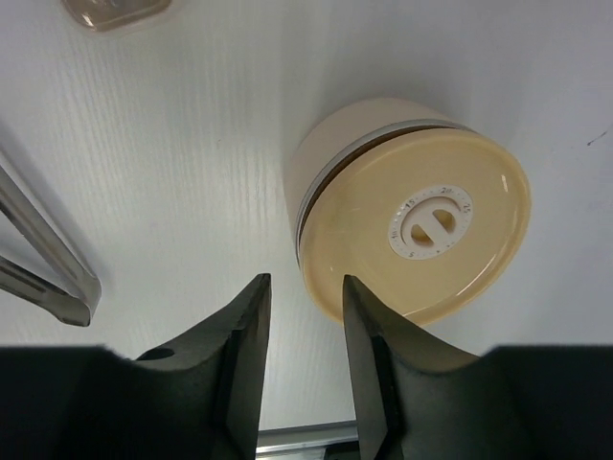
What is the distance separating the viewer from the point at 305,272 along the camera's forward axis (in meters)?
0.181

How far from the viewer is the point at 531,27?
8.09 inches

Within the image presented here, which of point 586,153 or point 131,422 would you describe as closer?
point 131,422

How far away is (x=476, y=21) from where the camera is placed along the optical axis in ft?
0.654

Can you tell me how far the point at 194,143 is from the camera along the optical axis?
20.8cm

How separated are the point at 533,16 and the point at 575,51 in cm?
3.7

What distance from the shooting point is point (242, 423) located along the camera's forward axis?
89mm

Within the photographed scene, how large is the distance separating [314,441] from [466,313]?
206 millimetres

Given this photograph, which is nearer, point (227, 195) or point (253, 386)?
point (253, 386)

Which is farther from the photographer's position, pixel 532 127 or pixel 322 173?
pixel 532 127

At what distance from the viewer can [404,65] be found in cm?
20.5

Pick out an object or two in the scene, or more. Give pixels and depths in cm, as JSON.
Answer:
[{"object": "round lunch box", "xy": [412, 225], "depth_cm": 17.7}]

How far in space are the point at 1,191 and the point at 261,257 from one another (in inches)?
5.85

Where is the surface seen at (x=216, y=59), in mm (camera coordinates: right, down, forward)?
(-47, -88, 188)

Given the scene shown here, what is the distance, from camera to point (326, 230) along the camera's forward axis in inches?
6.73

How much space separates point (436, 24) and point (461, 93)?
0.138 feet

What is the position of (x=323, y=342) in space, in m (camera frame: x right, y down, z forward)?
(0.011, 0.090, 0.311)

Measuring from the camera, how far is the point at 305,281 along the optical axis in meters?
0.184
